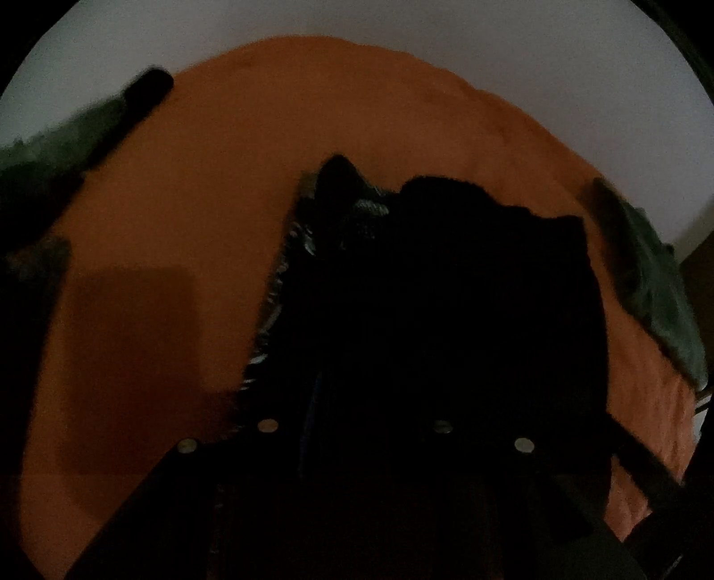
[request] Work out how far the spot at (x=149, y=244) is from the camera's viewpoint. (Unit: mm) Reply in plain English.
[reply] The spot at (x=149, y=244) sits 138 mm from the camera.
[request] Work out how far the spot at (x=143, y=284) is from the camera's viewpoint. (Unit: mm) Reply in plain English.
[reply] The spot at (x=143, y=284) sits 129 mm from the camera.
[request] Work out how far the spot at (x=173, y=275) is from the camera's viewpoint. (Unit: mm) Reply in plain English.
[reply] The spot at (x=173, y=275) sits 137 mm from the camera.
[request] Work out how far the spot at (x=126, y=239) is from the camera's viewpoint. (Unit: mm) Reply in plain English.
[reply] The spot at (x=126, y=239) sits 133 mm from the camera.
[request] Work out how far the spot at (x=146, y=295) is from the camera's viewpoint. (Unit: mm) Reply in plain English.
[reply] The spot at (x=146, y=295) sits 128 mm from the camera.
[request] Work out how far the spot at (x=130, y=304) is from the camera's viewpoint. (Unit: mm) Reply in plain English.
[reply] The spot at (x=130, y=304) sits 123 mm from the camera.
